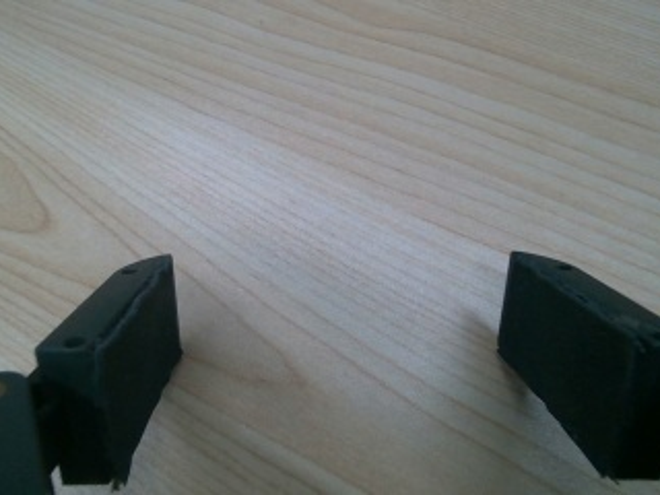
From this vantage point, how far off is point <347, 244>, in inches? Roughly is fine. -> 5 inches
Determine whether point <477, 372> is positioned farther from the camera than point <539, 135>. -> no
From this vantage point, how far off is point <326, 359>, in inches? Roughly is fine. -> 4 inches
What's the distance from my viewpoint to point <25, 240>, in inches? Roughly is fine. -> 4 inches
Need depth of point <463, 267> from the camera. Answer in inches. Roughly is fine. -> 5 inches
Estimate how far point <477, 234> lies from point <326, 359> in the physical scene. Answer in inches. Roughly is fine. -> 2 inches
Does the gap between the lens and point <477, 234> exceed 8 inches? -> no
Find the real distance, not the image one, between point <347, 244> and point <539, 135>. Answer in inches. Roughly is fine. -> 3 inches
